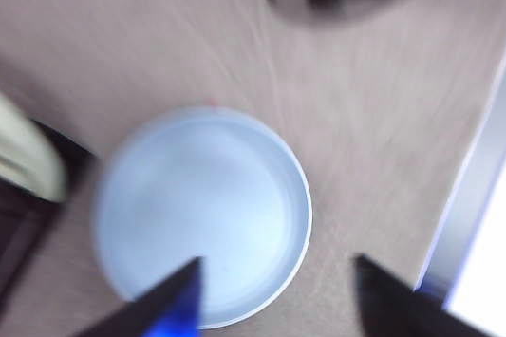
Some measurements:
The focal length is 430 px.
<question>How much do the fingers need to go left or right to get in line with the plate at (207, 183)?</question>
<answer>2.8 inches left.</answer>
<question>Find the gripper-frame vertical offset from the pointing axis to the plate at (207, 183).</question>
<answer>3.0 inches down.</answer>
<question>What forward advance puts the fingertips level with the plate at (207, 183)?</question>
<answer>11.3 inches.</answer>
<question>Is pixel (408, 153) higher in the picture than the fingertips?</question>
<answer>Yes.</answer>
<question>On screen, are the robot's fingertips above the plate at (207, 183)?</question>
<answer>No.</answer>
